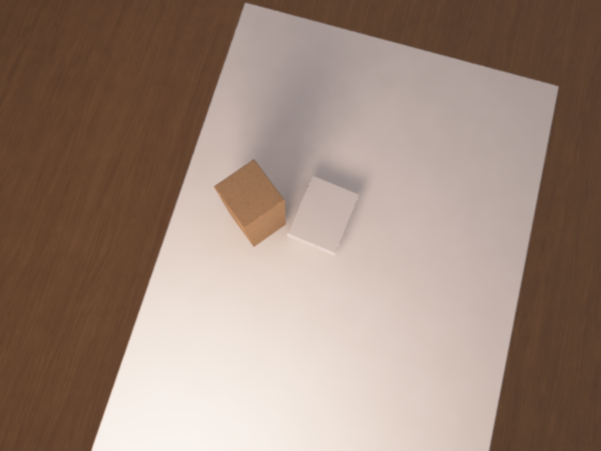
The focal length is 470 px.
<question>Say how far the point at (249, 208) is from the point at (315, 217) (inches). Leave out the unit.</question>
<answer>5.9</answer>
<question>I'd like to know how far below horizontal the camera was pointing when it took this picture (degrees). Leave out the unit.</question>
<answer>79</answer>
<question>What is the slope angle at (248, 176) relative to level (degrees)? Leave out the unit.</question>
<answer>0</answer>
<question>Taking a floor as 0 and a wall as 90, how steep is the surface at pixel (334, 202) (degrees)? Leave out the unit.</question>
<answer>0</answer>
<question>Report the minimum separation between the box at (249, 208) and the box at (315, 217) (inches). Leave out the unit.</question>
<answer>0.3</answer>
